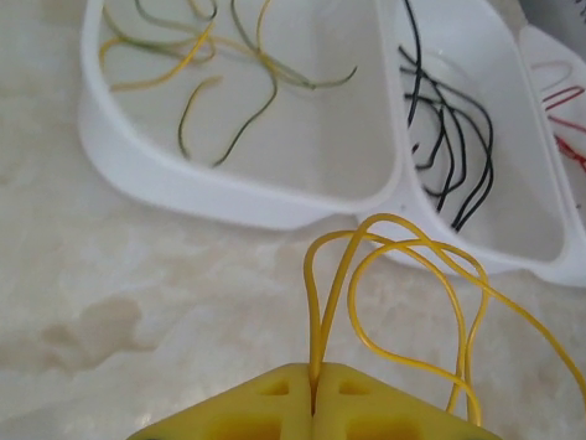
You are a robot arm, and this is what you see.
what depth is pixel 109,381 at 20.4 cm
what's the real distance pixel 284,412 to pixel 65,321 16.1 cm
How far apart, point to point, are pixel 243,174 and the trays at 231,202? 6.1 cm
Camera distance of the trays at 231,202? 22.0 cm
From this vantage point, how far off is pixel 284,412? 7.2 cm
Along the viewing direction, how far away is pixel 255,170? 28.3 cm
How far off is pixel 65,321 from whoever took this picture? 20.3 cm
